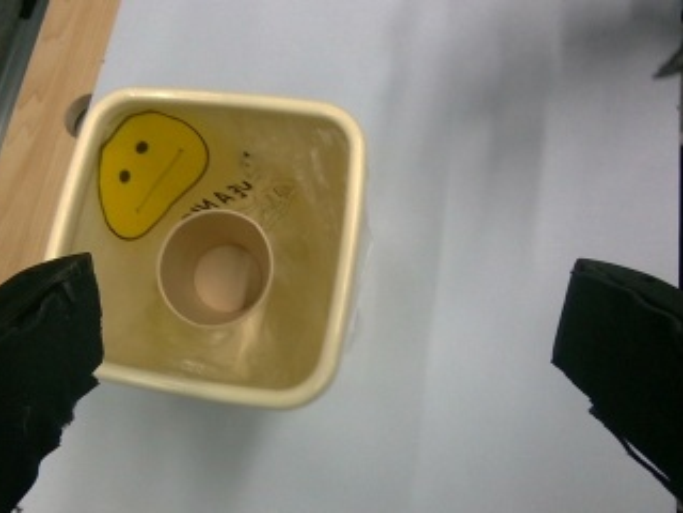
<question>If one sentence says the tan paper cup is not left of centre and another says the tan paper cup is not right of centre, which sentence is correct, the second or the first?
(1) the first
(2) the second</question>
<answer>2</answer>
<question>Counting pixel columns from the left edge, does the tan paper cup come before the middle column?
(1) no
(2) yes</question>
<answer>2</answer>
